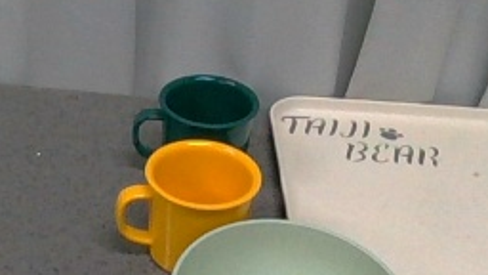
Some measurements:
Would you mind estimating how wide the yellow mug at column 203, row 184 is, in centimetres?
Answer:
About 8.9 centimetres, judging by the image.
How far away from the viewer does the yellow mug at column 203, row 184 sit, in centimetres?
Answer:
Approximately 53.2 centimetres.
